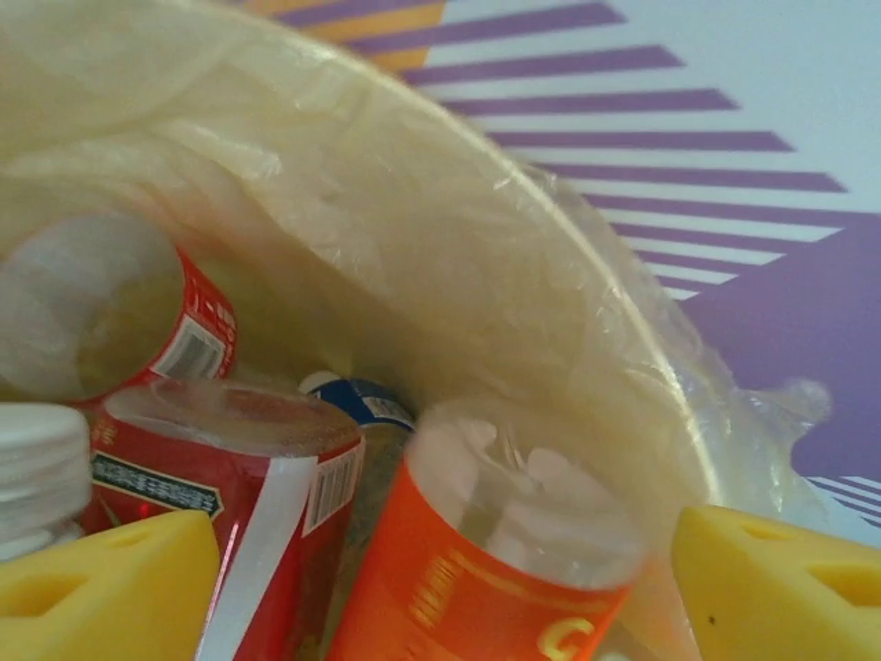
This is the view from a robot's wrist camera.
(1) Is it the red-labelled bottle @ (241, 475) or the bin @ (413, 207) that is closer to the gripper's fingertips?
Solution: the red-labelled bottle
(2) Along the horizontal axis of the image, is the red-labelled bottle @ (241, 475) left or right of the orange-labelled bottle @ (510, 530)?
Solution: left
(3) Quick check: if the gripper pushes 40 millimeters straight ahead, do the fingertips stop short of the orange-labelled bottle @ (510, 530)?
Solution: no
(4) With respect to the image's vertical axis, is the bin @ (413, 207) displaced down or up from the orange-labelled bottle @ (510, 530)?
Solution: up
